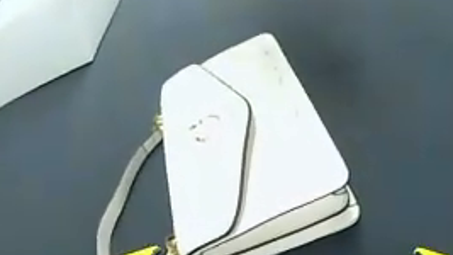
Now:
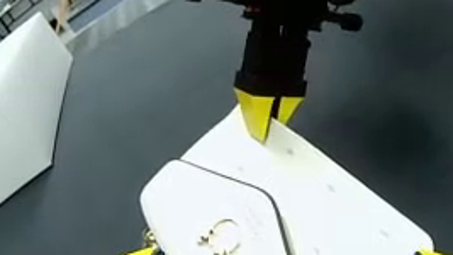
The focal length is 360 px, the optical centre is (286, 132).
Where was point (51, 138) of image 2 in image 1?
[98, 39]
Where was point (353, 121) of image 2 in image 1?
[345, 76]
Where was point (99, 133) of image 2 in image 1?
[139, 42]
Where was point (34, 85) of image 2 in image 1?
out of view
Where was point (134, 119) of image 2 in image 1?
[172, 37]
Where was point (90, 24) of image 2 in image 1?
out of view
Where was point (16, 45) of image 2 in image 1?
out of view
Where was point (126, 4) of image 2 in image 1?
out of view
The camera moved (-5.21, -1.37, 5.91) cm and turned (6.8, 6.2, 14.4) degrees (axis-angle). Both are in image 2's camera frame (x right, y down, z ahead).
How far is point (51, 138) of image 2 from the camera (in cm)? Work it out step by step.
Match in image 1: (98, 39)
Lens distortion: too large to triangulate
Depth by eye ≈ 49.5 cm
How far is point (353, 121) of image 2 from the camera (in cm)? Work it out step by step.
Match in image 1: (345, 76)
Lens distortion: small
Without the rotation = (345, 76) rotated by (-6.8, -6.2, -14.4) degrees = (295, 111)
Disparity in x = 295 − 353 = -58 px
Pixels from centre = 295 − 286 = 9 px
Depth = (focal length × move right − pixels from centre × move ahead) / disparity = (360 × (-5.21) − 9 × 5.91) / (-58) = (-1875.6 − 53.19) / (-58) = -1928.79 / (-58) = 33.3 cm
